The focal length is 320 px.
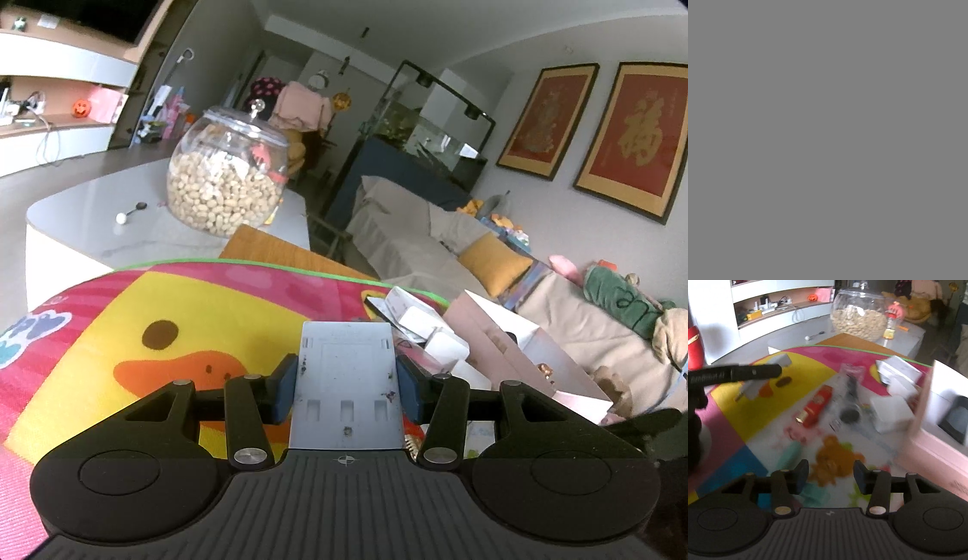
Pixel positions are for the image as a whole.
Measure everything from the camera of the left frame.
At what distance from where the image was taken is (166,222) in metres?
0.589

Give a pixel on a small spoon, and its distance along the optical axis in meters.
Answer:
(123, 216), 0.482 meters

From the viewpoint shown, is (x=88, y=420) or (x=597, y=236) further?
(x=597, y=236)

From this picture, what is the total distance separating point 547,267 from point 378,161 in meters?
1.423

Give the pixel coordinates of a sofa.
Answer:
[452, 241]

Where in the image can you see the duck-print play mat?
(172,319)

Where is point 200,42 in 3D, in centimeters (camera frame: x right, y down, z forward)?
(-156.2, -259.0, 245.8)

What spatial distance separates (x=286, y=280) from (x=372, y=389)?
222mm

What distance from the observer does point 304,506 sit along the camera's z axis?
0.152 feet

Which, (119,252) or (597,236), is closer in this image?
(119,252)

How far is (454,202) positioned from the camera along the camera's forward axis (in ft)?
7.966

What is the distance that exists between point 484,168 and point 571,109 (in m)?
0.971

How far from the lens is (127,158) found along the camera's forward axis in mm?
2040

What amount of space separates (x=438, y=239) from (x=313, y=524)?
7.381ft

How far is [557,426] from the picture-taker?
60mm

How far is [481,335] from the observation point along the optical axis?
338 millimetres

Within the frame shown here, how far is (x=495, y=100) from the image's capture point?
277.7 cm

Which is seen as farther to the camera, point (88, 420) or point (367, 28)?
point (367, 28)

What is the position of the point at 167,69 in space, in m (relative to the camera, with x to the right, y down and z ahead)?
(-1.790, -2.148, 2.326)

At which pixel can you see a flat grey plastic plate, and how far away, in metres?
(346,366), 0.129 metres

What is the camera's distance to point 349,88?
15.430 feet
